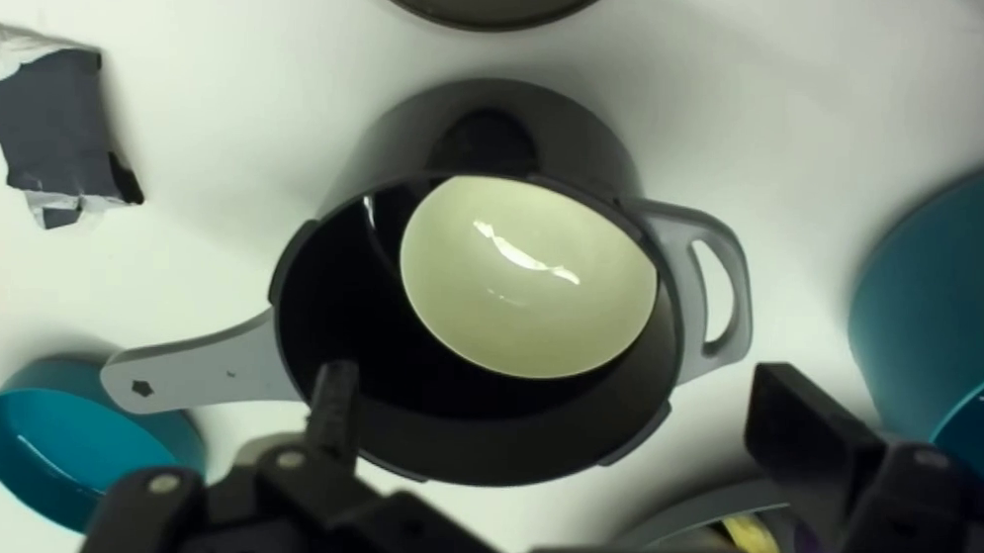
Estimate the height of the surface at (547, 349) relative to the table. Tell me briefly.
Its height is 1.3 inches.
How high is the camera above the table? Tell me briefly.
The camera is at 9.1 inches.
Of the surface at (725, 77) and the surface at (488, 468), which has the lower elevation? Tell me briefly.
It's the surface at (725, 77).
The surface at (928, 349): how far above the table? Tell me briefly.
It's 2.3 inches up.
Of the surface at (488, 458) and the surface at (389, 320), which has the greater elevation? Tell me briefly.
The surface at (488, 458) is higher.
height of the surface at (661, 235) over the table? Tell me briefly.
It's 2.9 inches up.
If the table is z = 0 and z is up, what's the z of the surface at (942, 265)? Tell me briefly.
Its height is 1.5 inches.
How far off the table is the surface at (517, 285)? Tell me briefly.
It's 0.8 inches up.
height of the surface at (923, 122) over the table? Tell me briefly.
Its height is 0.0 inches.
